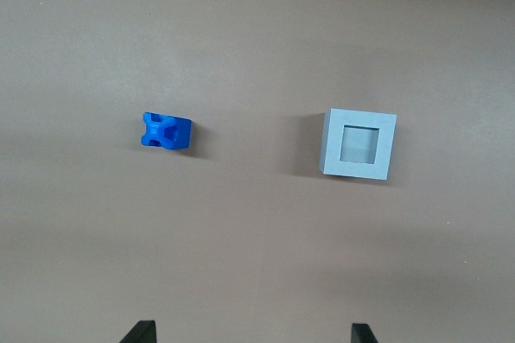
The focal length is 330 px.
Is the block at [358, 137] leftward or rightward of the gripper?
right
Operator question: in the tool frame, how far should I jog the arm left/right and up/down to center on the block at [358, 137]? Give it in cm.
11.7 right; 11.1 up
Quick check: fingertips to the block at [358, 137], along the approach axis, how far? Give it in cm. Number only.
33.1
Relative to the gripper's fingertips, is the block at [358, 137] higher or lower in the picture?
higher
